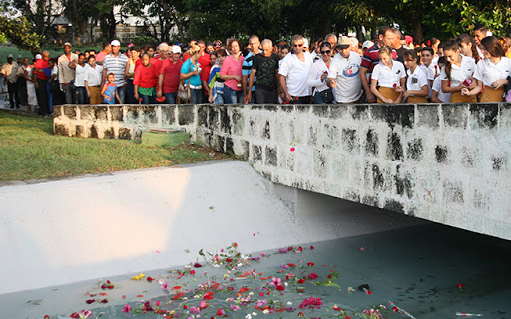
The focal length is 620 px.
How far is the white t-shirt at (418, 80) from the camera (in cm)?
771.9
